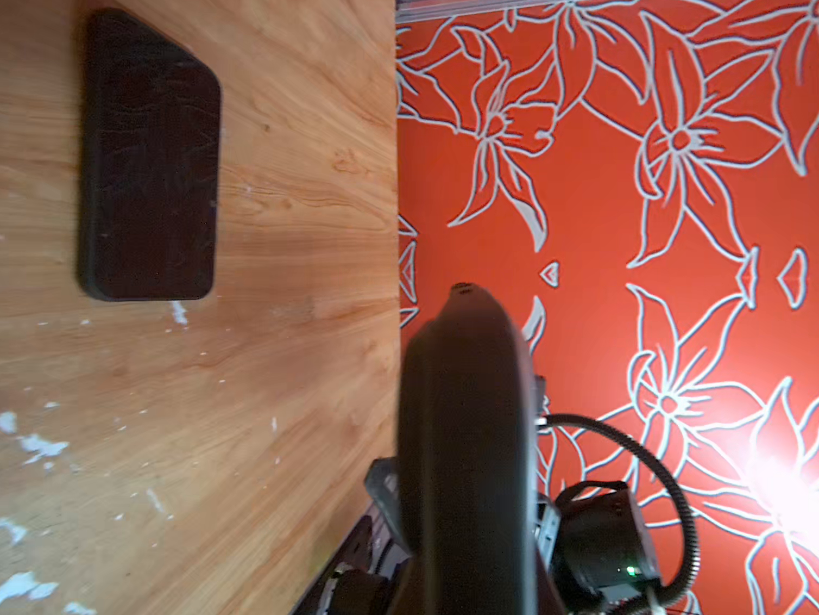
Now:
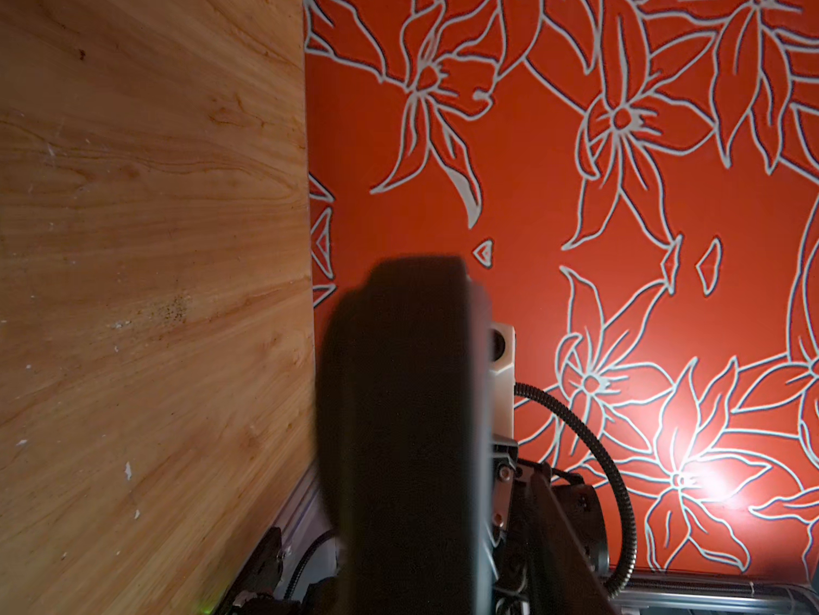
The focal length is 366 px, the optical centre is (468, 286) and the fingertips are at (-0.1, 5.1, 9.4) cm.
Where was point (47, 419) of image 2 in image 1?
[234, 369]
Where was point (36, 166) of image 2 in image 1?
[241, 198]
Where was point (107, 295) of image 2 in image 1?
[270, 288]
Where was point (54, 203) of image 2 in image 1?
[247, 222]
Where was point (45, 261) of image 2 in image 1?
[240, 260]
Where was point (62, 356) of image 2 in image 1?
[244, 327]
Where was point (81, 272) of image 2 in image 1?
[257, 270]
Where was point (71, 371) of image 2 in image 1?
[248, 338]
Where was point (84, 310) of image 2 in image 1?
[258, 296]
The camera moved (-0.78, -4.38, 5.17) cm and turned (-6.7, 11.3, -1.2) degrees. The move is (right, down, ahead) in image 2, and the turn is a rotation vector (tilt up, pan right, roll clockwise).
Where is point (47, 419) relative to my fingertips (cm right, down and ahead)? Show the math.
In image 1: (234, 369)
Lens distortion: small
Without the rotation = (234, 369) rotated by (6.7, -11.3, 1.2) degrees = (121, 328)
Disparity in y = 328 − 419 = -91 px
Pixels from centre = 328 − 286 = 42 px
Depth = (focal length × move down − pixels from centre × move ahead) ÷ disparity = (366 × (-4.38) − 42 × 5.17) ÷ (-91) = (-1603.08 − 217.14) ÷ (-91) = -1820.22 ÷ (-91) = 20.0 cm
Right of the camera ≈ -23.1 cm
Down from the camera ≈ 6.8 cm
From the fingertips = (right, down, depth) − fingertips = (-23.1, 6.8, 20.0) − (-0.1, 5.1, 9.4) = (-23.0, 1.7, 10.6) cm
Would the fingertips close on that exact spot? no
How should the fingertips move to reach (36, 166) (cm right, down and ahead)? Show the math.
In image 1: (241, 198)
Lens distortion: small
Without the rotation = (241, 198) rotated by (6.7, -11.3, 1.2) degrees = (115, 125)
Disparity in x = 115 − 36 = 79 px
Pixels from centre = 115 − 468 = -353 px
Depth = (focal length × move right − pixels from centre × move ahead) ÷ disparity = (366 × (-0.78) − (-353) × 5.17) ÷ 79 = (-285.48 − (-1825.01)) ÷ 79 = 1539.53 ÷ 79 = 19.5 cm
Right of the camera ≈ -23.1 cm
Down from the camera ≈ -6.0 cm
From the fingertips = (right, down, depth) − fingertips = (-23.1, -6.0, 19.5) − (-0.1, 5.1, 9.4) = (-23.0, -11.1, 10.1) cm
Would the fingertips close on that exact spot? no
